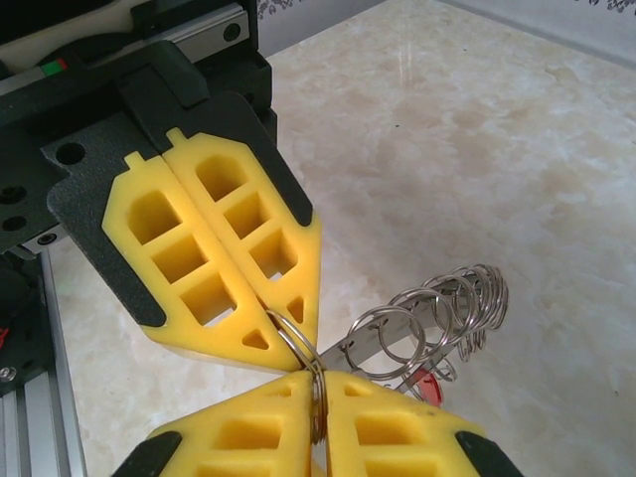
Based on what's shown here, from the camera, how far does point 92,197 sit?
0.089 m

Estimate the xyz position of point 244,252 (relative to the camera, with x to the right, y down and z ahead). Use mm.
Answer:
(-18, 3, 96)

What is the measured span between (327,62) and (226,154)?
0.577 meters

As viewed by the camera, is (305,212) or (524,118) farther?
(524,118)

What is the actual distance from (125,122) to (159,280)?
1.57 inches

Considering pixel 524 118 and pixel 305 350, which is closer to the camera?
pixel 305 350

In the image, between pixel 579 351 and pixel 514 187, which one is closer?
pixel 579 351

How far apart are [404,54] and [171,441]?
631mm

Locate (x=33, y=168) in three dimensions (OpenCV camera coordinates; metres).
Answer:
(-0.072, -0.019, 0.098)

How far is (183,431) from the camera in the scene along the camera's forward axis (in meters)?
0.064

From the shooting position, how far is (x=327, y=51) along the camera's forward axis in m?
0.632

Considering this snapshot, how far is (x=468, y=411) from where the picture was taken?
0.278 m

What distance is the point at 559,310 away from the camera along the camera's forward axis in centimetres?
31.0

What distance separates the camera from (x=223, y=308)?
0.112 meters

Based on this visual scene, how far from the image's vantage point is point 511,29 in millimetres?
575

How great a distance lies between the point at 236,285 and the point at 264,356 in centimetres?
1.9

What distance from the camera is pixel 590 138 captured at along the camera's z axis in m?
0.415

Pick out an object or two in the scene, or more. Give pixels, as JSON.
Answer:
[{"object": "red tag", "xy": [426, 386]}]
